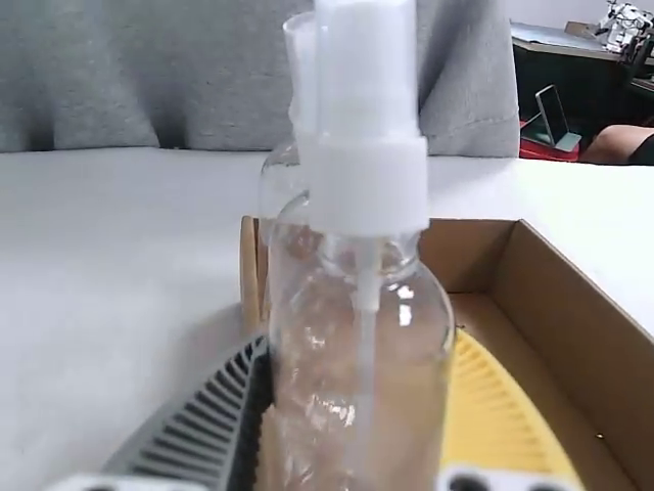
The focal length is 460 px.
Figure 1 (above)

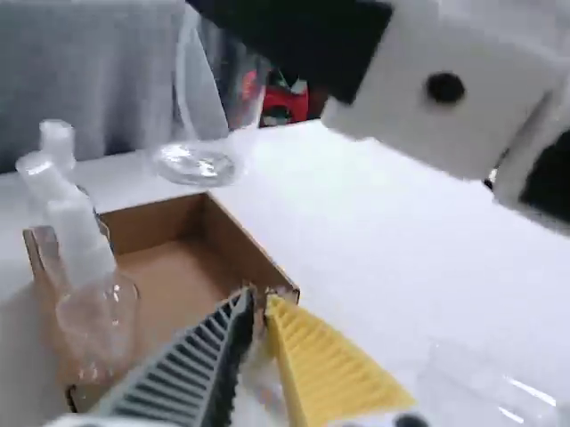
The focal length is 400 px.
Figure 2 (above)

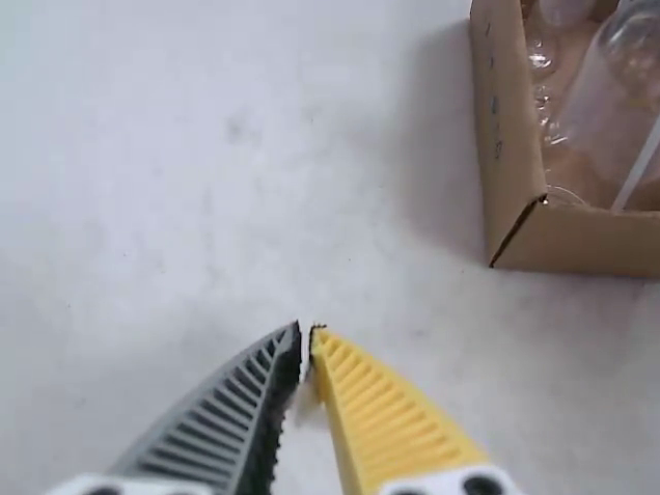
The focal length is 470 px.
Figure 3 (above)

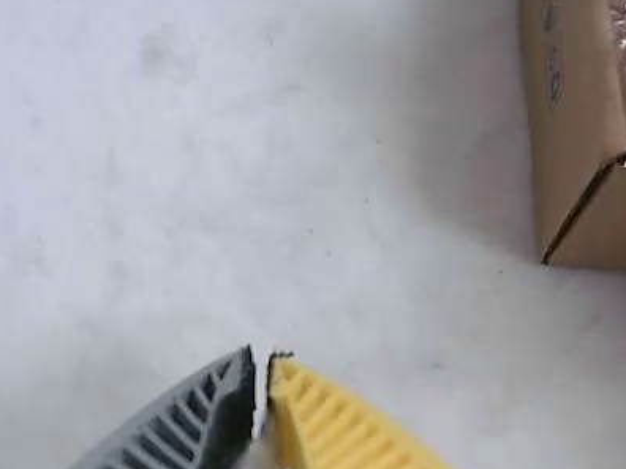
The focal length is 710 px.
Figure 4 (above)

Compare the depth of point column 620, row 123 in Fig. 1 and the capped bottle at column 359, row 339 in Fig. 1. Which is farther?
point column 620, row 123 in Fig. 1
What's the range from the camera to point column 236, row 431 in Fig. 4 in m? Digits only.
0.121
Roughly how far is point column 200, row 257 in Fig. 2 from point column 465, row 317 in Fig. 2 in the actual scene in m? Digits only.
0.252
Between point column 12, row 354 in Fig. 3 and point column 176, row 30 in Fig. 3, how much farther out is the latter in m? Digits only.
0.072
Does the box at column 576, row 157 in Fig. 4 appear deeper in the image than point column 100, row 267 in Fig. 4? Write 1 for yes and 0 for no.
0
